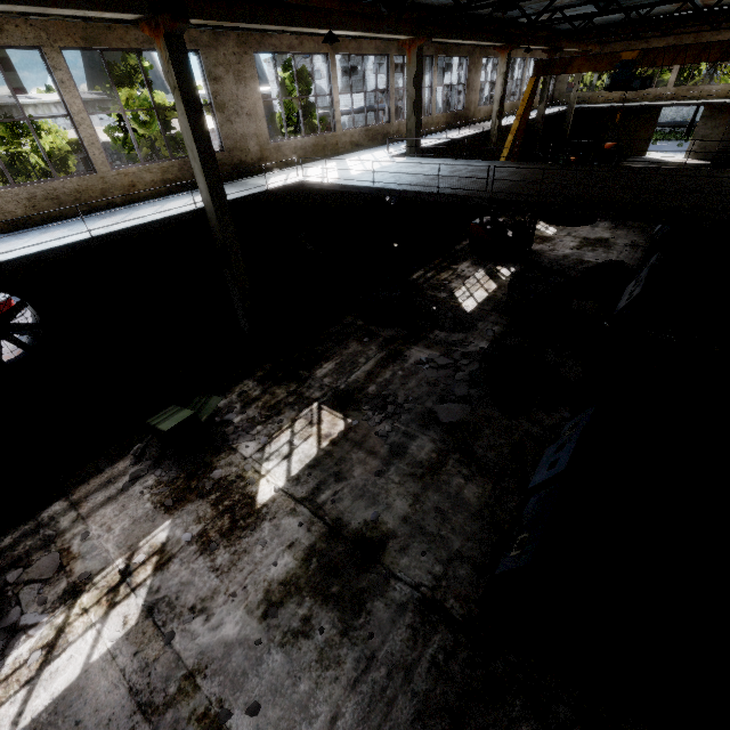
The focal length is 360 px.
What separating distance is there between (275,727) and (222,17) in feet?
43.6

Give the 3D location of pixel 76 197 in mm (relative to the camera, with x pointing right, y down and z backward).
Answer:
(-7730, -4485, -9797)

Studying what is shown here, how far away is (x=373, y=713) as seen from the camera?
462 cm

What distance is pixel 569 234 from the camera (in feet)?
59.4

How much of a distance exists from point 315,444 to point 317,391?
1.82 meters

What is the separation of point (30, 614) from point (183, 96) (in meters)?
10.4

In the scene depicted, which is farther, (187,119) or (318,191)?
(318,191)

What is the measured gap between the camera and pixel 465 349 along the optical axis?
1082cm

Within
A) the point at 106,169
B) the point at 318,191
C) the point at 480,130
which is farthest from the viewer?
the point at 480,130

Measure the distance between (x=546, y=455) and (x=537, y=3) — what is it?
26443mm

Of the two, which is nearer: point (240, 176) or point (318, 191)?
point (240, 176)

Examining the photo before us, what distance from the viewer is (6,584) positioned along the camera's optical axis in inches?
244

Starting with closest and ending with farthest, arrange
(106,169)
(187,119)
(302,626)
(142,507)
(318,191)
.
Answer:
(302,626)
(142,507)
(187,119)
(106,169)
(318,191)

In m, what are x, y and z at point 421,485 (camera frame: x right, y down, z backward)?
(1.12, 2.38, -7.23)

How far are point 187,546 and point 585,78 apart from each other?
62671 millimetres

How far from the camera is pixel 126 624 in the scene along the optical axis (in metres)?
5.60

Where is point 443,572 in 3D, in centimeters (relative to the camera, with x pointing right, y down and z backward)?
(127, 335, -591)

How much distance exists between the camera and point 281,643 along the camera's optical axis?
17.3 ft

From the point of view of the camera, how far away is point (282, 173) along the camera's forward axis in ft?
44.4

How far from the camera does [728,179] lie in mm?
8758

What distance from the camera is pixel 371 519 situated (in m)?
6.70

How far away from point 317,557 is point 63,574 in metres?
4.39

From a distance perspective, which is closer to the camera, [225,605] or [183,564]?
[225,605]
